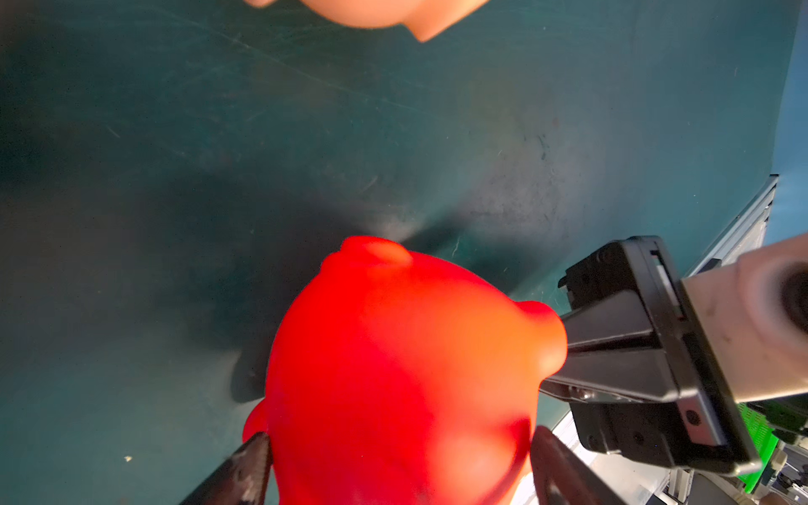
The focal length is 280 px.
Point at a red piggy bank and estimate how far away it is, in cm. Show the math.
Position in the image: (410, 360)
Opposite edges: (271, 350), (530, 439)
Size in the image = √((530 - 271)² + (439 - 350)²) = 274 px
True size ≈ 8.8 cm
Distance from the camera = focal length · true size / size in the image = 280 · 8.8 / 274 = 9.0 cm
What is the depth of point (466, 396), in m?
0.08
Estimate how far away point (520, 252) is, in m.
0.21
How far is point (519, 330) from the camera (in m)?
0.10
